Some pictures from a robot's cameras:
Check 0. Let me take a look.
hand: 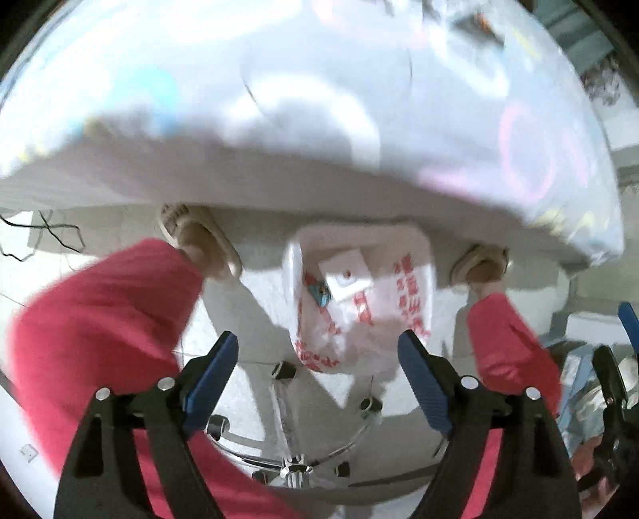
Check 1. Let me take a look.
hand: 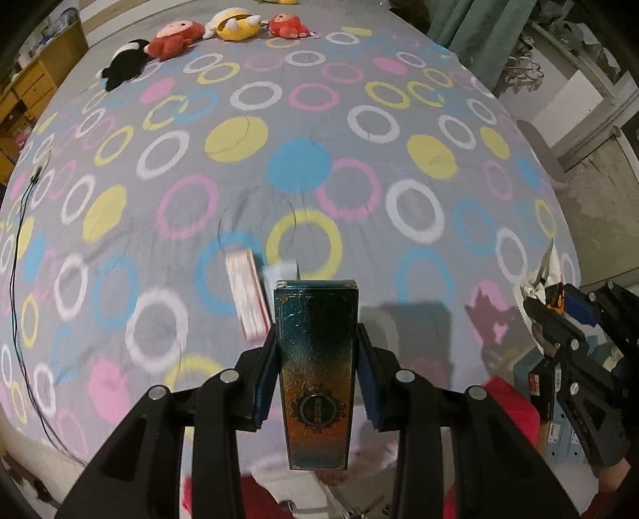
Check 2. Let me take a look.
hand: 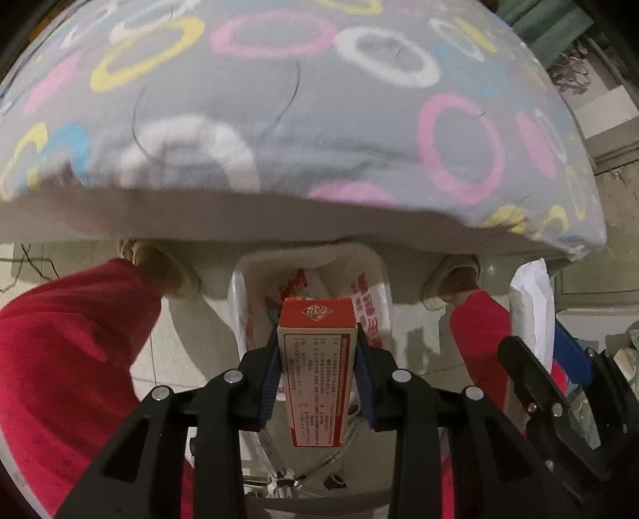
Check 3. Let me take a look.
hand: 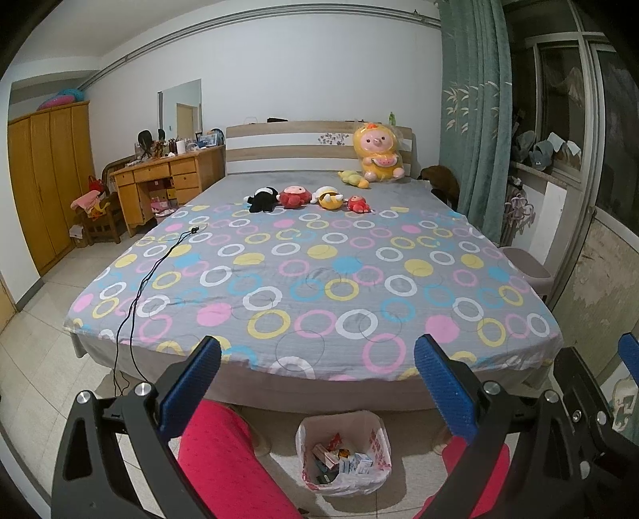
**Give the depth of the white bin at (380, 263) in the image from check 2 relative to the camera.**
36.9 cm

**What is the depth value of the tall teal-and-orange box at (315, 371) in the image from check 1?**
10.3 cm

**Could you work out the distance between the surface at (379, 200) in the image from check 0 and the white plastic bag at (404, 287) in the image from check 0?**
26.2 cm

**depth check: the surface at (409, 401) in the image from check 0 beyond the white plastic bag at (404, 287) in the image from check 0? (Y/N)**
Y

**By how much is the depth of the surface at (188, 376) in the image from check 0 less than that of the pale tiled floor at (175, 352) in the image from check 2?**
41.0 cm

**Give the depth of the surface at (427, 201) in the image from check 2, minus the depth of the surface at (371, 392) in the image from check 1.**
7.7 cm

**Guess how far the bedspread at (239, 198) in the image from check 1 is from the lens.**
32.1 cm

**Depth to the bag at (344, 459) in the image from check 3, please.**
58.9 cm

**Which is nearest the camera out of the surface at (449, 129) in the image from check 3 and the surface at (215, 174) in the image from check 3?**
the surface at (449, 129) in the image from check 3

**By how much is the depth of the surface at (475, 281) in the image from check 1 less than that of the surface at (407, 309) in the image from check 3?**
29.9 cm

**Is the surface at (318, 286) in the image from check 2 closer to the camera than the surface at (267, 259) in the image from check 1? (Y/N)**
N

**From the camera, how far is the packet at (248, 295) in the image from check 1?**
26.6 cm

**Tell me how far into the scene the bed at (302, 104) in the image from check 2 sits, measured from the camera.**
12.3 cm

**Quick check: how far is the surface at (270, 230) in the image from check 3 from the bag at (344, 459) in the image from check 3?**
95.9 cm

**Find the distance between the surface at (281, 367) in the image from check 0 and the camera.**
52.3 cm

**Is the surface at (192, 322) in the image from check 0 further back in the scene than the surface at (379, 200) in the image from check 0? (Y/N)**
Y

